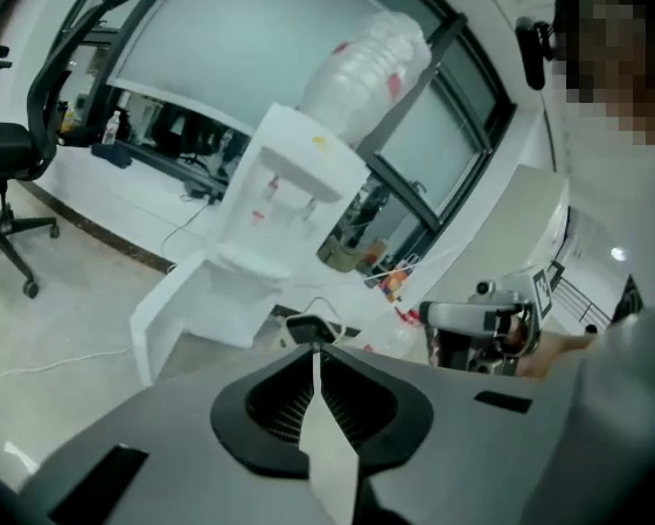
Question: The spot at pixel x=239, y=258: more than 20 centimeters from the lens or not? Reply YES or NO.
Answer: YES

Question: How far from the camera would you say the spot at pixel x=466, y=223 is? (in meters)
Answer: 1.153 meters

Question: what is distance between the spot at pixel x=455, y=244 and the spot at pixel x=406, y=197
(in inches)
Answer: 20.9 inches

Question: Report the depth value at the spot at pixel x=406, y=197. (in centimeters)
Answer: 112.3 centimeters

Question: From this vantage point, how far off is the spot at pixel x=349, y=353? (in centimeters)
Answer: 9.4 centimeters

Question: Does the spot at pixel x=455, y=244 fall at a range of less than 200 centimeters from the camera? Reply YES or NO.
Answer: YES

